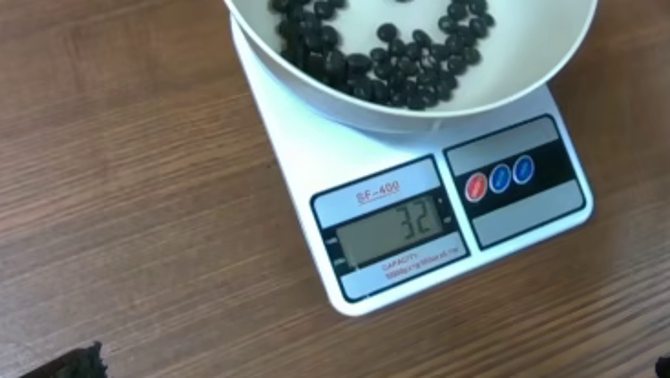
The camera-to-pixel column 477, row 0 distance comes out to 300 mm.
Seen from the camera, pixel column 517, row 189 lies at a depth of 303 mm.
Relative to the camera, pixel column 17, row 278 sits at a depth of 290 mm.
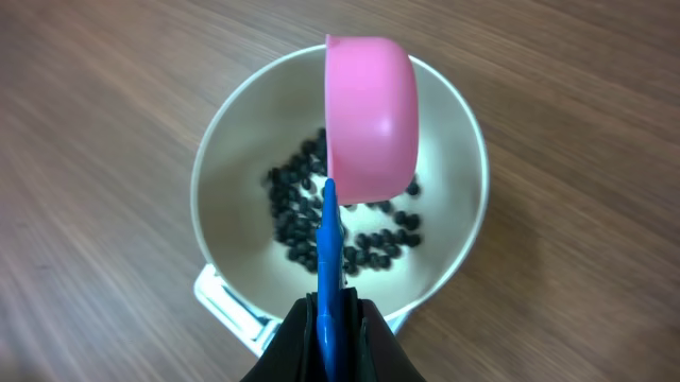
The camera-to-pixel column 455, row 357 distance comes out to 244 mm.
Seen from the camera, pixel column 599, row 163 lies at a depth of 256 mm.
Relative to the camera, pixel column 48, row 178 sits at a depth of 379 mm.
